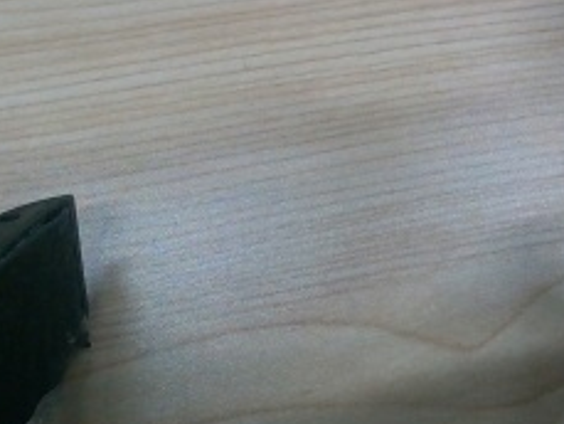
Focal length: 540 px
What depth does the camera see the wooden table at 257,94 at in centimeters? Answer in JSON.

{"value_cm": 14.8}

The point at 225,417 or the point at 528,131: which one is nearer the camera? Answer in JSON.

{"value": "point at 225,417"}

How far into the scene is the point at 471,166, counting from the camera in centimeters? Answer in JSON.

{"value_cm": 14.2}

